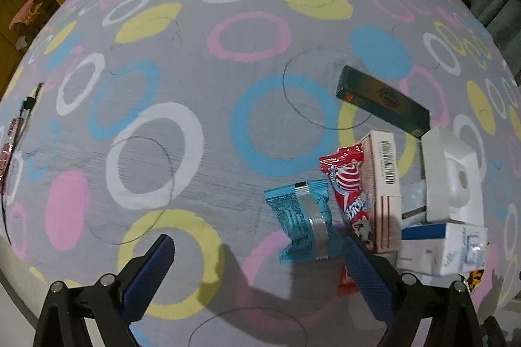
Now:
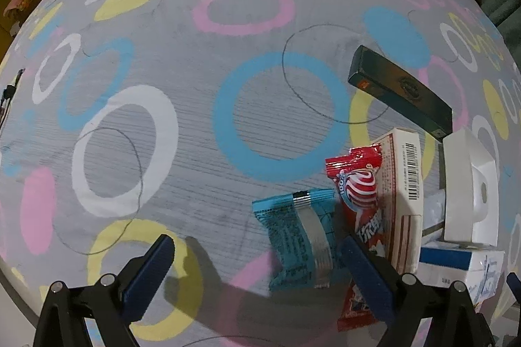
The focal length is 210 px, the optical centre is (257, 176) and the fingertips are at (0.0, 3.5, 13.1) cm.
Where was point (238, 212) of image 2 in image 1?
[253, 200]
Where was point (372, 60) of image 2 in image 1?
[355, 77]
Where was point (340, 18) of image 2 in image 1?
[330, 41]
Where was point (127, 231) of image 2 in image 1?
[160, 220]
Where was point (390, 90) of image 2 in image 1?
[371, 100]
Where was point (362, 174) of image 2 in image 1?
[348, 166]
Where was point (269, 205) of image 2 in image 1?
[277, 193]
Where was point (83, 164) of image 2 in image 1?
[118, 166]
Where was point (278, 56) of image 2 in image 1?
[279, 78]
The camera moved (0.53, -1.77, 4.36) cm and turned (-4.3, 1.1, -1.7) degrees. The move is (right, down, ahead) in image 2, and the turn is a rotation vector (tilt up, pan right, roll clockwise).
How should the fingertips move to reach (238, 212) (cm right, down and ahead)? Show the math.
Same point in image 1: (253, 200)
Lens distortion: small
With the camera's turn undone = (253, 200) rotated by (4.3, -1.1, 1.7) degrees = (249, 184)
Parallax in y = 184 - 212 = -28 px
Pixels from centre = 184 - 176 = 8 px
Depth = (focal length · move down - pixels from centre · move ahead) / parallax = (210 · (-1.77) - 8 · 4.36) / (-28) = (-371.7 - 34.88) / (-28) = -406.58 / (-28) = 14.5 cm
Right of the camera = (x - centre x) · depth / focal length = (238 - 257) · 14.5 / 210 = -1.3 cm
Down from the camera = (y - centre y) · depth / focal length = (212 - 176) · 14.5 / 210 = 2.5 cm
Offset = (right, down, depth) - fingertips = (-1.3, 2.5, 14.5) - (0.0, 3.5, 13.1) = (-1.3, -1.0, 1.4) cm
Is that point where the fingertips would close? no
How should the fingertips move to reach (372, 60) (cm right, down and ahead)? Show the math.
Same point in image 1: (355, 77)
Lens distortion: too large to triangulate
Depth ≈ 14.9 cm
Right of the camera ≈ 10.5 cm
Down from the camera ≈ -10.6 cm
Offset = (right, down, depth) - fingertips = (10.5, -10.6, 14.9) - (0.0, 3.5, 13.1) = (10.5, -14.1, 1.8) cm
Is that point where the fingertips would close? no
